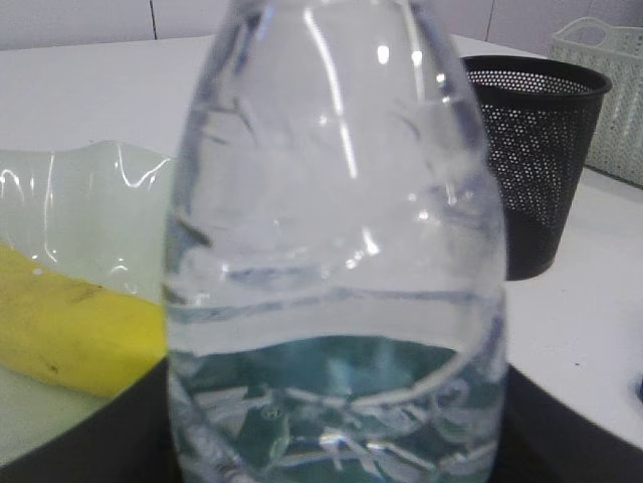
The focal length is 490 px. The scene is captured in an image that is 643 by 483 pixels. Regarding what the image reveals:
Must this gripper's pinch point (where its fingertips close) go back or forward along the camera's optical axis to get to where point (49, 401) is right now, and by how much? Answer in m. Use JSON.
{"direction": "forward", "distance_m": 0.069}

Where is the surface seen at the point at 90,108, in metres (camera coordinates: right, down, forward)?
(-0.227, -0.115, 0.489)

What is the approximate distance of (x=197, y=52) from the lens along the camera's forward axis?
2.299 feet

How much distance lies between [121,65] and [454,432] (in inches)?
25.28

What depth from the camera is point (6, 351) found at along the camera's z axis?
18.1 centimetres

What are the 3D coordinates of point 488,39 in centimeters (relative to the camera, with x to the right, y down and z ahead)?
(39.6, -43.9, 117.9)

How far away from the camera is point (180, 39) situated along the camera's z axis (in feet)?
2.531

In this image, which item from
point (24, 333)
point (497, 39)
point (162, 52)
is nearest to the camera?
point (24, 333)

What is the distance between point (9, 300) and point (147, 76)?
45.9 cm

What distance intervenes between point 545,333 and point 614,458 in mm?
182

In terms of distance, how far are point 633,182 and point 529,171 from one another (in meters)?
0.196

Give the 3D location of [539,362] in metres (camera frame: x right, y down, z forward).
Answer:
(0.095, 0.060, 0.217)

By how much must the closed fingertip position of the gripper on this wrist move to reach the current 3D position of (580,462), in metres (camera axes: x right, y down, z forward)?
(0.031, -0.001, -0.056)

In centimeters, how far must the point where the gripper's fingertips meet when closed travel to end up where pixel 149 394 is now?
4.8

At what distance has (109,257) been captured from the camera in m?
0.258

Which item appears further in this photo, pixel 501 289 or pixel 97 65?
pixel 97 65

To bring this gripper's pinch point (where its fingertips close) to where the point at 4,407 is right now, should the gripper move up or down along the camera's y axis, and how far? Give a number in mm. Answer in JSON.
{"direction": "down", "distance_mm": 36}

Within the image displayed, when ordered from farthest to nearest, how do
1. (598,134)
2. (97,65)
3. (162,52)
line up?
1. (162,52)
2. (97,65)
3. (598,134)

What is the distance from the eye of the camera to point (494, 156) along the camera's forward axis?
9.45 inches

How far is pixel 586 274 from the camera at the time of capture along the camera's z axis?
27.7 centimetres

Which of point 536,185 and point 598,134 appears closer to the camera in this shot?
point 536,185

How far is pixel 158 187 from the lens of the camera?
0.847ft

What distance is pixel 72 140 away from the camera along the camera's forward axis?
1.364 feet

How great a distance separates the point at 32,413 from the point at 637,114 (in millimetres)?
402

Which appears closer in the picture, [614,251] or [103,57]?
[614,251]

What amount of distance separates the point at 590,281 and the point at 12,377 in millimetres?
280

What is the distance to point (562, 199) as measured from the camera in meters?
0.253
